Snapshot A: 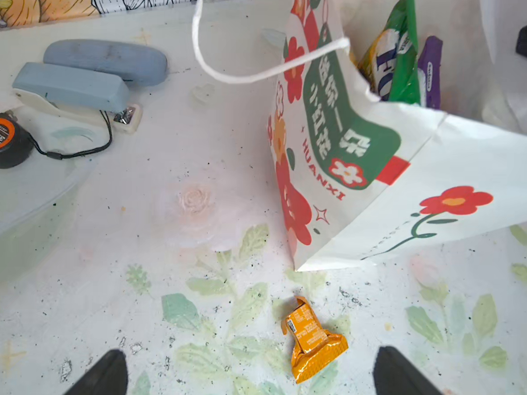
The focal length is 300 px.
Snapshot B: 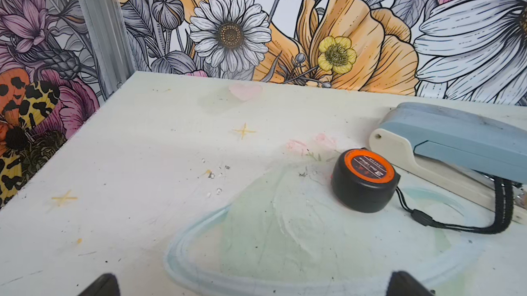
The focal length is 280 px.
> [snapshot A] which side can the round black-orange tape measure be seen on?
left
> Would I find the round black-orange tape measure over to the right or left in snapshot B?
right
